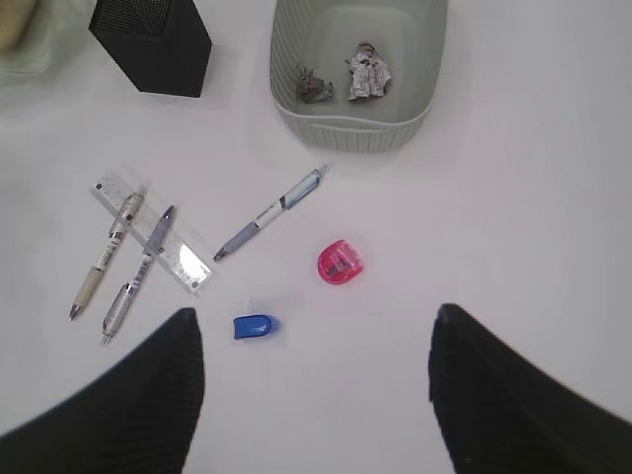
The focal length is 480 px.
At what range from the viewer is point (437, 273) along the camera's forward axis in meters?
0.468

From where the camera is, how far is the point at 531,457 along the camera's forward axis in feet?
0.228

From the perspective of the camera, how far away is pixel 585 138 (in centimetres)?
49.3

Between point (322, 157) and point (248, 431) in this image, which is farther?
point (322, 157)

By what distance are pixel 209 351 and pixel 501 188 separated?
0.327 m

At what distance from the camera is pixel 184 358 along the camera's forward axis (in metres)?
0.103

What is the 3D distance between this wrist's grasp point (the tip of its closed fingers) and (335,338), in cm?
35.0

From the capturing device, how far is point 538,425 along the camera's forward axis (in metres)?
0.070

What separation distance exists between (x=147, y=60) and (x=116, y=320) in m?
0.256

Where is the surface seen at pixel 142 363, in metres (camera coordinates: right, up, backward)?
(-0.032, -0.027, -0.089)

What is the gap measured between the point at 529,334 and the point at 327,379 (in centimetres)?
19.0

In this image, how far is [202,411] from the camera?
0.452 metres

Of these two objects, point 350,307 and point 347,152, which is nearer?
point 350,307

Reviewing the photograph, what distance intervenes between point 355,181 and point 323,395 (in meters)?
0.211

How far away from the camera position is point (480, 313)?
0.454 m

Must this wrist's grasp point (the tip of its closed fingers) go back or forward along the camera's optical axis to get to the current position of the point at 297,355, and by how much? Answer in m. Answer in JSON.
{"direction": "forward", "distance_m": 0.336}

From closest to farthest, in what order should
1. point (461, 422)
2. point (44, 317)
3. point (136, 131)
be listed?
1. point (461, 422)
2. point (44, 317)
3. point (136, 131)

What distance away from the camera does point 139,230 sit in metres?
0.500

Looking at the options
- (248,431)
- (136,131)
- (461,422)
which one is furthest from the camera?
(136,131)

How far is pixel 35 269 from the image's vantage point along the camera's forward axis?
50.1 cm

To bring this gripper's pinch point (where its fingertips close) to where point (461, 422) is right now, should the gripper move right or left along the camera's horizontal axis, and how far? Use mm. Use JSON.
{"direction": "right", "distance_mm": 30}

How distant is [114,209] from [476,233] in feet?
1.213

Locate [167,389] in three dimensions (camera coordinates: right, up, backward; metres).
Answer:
(-0.029, -0.033, -0.094)

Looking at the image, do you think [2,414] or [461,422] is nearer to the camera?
[461,422]

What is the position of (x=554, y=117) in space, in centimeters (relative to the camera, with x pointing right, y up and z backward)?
(24.4, 10.4, -50.2)

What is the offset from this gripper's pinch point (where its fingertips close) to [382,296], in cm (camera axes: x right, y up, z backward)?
(6.4, -5.0, -34.5)

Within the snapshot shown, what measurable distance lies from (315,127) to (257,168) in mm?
103
